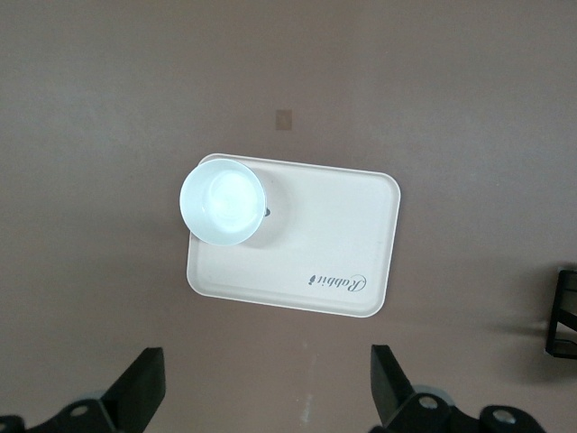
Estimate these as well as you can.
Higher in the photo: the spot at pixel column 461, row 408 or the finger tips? the finger tips
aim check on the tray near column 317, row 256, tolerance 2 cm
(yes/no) no
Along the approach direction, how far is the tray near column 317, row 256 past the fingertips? 14.4 in
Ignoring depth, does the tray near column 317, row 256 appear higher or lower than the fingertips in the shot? higher
